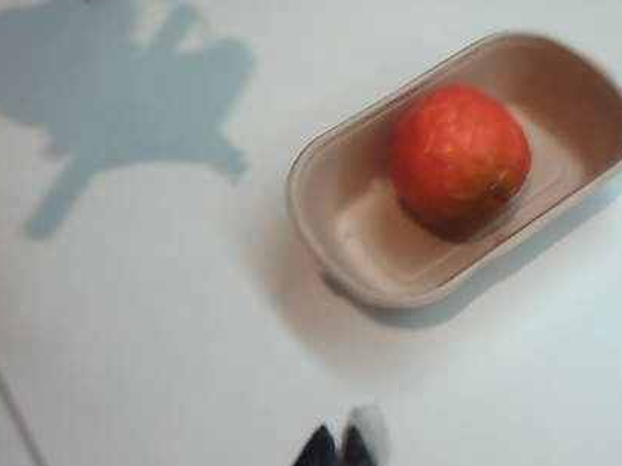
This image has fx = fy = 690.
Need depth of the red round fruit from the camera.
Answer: 342mm
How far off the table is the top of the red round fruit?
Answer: 73mm
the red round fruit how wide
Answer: 73mm
